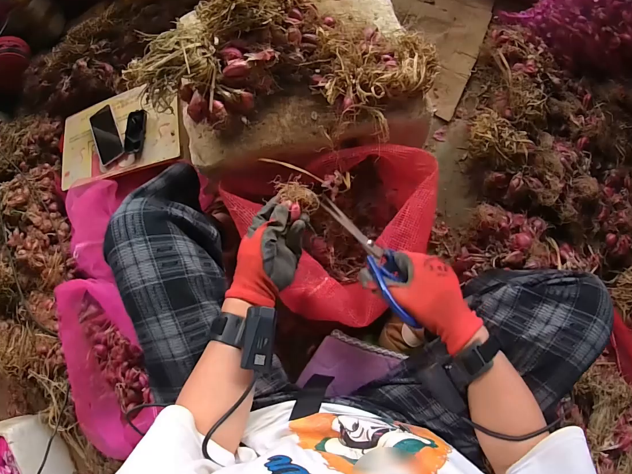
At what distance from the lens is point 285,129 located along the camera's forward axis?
22.80 inches

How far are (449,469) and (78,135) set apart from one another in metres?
1.051

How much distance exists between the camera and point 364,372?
0.537 metres

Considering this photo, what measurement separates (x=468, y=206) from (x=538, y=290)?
1.565ft

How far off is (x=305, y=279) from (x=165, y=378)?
251 millimetres

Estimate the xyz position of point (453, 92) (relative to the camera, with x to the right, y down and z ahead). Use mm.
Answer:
(384, -386, 846)

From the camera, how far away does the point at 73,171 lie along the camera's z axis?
2.563 ft

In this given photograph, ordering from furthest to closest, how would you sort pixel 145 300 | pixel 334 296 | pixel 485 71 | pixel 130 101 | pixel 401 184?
pixel 485 71
pixel 130 101
pixel 401 184
pixel 334 296
pixel 145 300

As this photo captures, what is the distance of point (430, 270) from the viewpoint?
394mm

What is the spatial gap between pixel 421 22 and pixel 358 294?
2.870ft

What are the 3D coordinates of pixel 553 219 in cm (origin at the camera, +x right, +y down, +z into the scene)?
(58.5, -4.7, 71.4)

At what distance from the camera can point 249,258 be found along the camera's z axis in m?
0.420

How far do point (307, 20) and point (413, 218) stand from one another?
384 millimetres

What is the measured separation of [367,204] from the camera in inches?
24.63

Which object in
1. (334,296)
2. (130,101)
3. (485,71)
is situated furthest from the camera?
(485,71)

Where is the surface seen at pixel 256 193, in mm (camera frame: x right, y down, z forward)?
(-108, -80, 639)

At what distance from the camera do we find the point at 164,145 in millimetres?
742

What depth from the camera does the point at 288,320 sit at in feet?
2.795

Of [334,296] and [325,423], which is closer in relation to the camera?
[325,423]

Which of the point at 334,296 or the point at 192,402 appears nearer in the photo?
the point at 192,402

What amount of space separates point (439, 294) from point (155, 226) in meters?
0.353

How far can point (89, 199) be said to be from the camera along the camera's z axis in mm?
698
